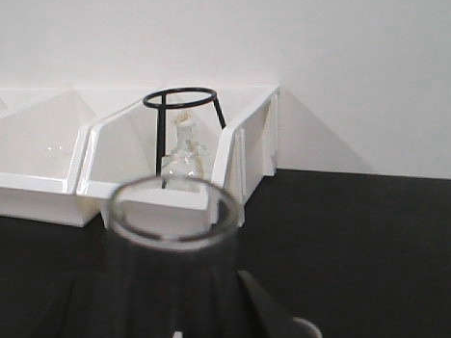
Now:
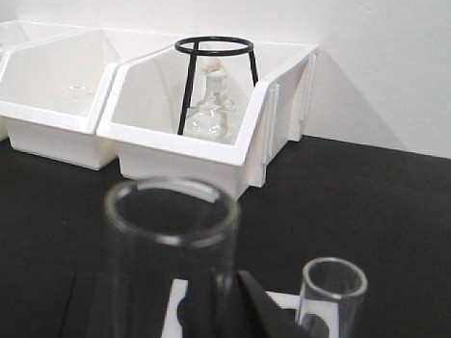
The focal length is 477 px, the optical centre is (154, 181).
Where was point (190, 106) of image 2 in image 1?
[165, 155]
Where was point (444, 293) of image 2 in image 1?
[425, 313]
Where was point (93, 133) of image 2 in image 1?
[74, 193]
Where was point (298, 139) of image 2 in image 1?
[273, 173]
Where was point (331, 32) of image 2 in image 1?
[288, 71]
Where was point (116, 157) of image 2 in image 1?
[98, 212]
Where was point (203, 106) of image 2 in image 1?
[177, 154]
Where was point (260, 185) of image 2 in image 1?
[240, 224]
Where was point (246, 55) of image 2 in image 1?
[210, 103]
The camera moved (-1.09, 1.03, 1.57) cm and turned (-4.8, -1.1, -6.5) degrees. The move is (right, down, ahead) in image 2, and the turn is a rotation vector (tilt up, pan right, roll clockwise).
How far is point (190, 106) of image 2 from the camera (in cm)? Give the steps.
Match in image 1: (165, 155)
Lens distortion: small
With the camera's turn undone = (165, 155) rotated by (4.8, 1.1, 6.5) degrees = (179, 117)
Disparity in x = 179 − 190 = -11 px
Pixels from centre = 179 − 154 = 25 px
Depth = (focal length × move right − pixels from centre × move ahead) / disparity = (477 × (-1.09) − 25 × 1.57) / (-11) = (-519.93 − 39.25) / (-11) = -559.18 / (-11) = 50.8 cm
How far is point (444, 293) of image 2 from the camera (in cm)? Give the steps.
Match in image 1: (425, 313)
Lens distortion: small
With the camera's turn undone = (425, 313) rotated by (4.8, 1.1, 6.5) degrees = (417, 302)
Disparity in x = 417 − 444 = -27 px
Pixels from centre = 417 − 154 = 263 px
Depth = (focal length × move right − pixels from centre × move ahead) / disparity = (477 × (-1.09) − 263 × 1.57) / (-27) = (-519.93 − 412.91) / (-27) = -932.84 / (-27) = 34.5 cm
